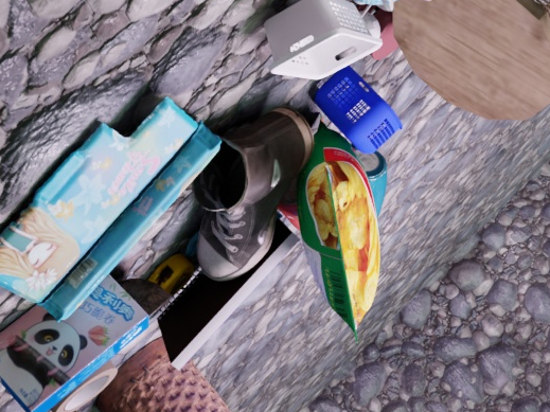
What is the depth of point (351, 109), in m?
1.130
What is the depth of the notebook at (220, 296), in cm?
121.2
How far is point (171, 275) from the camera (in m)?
1.178
